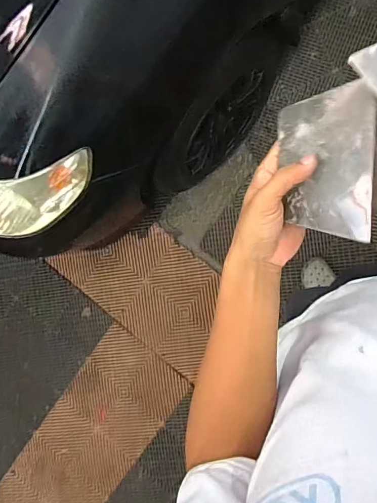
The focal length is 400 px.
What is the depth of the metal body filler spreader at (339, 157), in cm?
38.4
